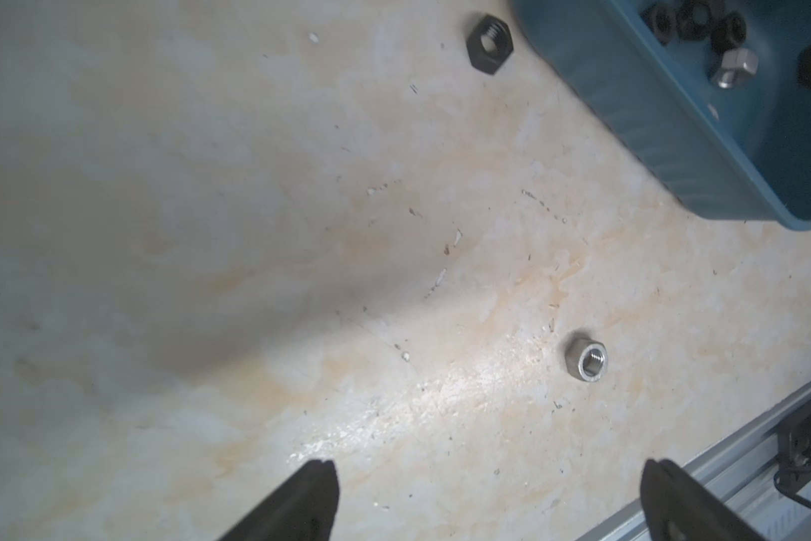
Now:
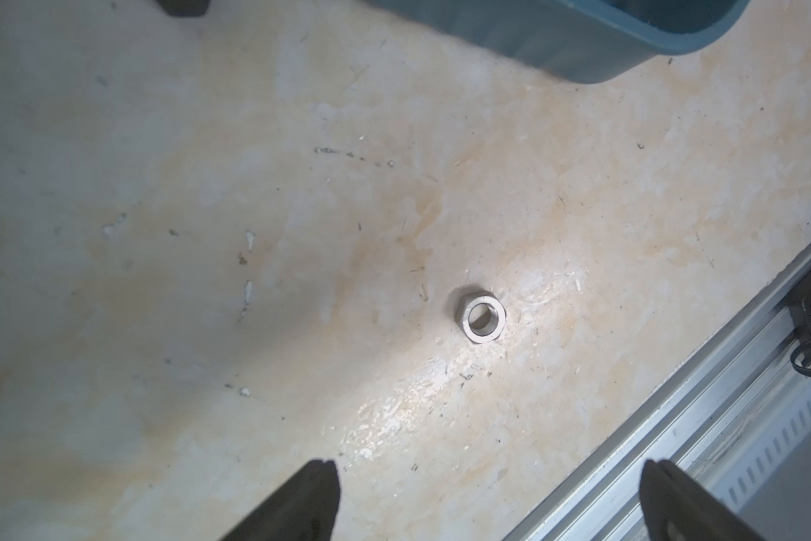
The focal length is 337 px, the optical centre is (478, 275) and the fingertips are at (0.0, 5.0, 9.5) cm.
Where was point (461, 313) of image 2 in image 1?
[577, 352]
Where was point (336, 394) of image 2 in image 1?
[466, 385]
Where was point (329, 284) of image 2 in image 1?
[495, 293]
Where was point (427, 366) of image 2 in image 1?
[534, 386]
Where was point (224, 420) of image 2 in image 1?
[382, 374]
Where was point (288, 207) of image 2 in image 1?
[490, 224]
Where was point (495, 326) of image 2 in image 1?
[598, 371]
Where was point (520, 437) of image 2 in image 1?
[577, 475]
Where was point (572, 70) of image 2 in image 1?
[698, 205]
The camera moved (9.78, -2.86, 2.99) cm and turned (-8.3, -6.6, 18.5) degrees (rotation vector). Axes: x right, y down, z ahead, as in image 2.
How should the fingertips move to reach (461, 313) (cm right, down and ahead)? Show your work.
Same point in image 1: (577, 352)
Lens distortion: small
Corrected for the turn = (577, 352) rotated by (8.3, 6.6, -18.5) degrees = (631, 263)
Parallax in x = 631 - 461 = 170 px
Pixels from centre = 631 - 478 = 153 px
Depth = (focal length × move right - pixels from centre × move ahead) / parallax = (337 × 9.78 - 153 × 2.99) / 170 = (3295.86 - 457.47) / 170 = 2838.39 / 170 = 16.7 cm
Right of the camera = (x - centre x) × depth / focal length = (461 - 478) × 16.7 / 337 = -0.8 cm
Down from the camera = (y - centre y) × depth / focal length = (313 - 275) × 16.7 / 337 = 1.9 cm
From the fingertips = (right, down, depth) - fingertips = (-0.8, 1.9, 16.7) - (0.0, 5.0, 9.5) = (-0.8, -3.1, 7.2) cm
If I closed now, would that point be between the fingertips? no
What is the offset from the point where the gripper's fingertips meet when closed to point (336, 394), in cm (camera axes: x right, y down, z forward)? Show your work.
Same point in image 1: (466, 385)
Lens distortion: small
Corrected for the turn = (466, 385) rotated by (8.3, 6.6, -18.5) degrees = (531, 327)
Parallax in x = 531 - 336 = 195 px
Pixels from centre = 531 - 478 = 53 px
Depth = (focal length × move right - pixels from centre × move ahead) / parallax = (337 × 9.78 - 53 × 2.99) / 195 = (3295.86 - 158.47) / 195 = 3137.39 / 195 = 16.1 cm
Right of the camera ≈ -6.8 cm
Down from the camera ≈ 5.3 cm
From the fingertips = (right, down, depth) - fingertips = (-6.8, 5.3, 16.1) - (0.0, 5.0, 9.5) = (-6.8, 0.3, 6.6) cm
If I closed now, would that point be between the fingertips? no
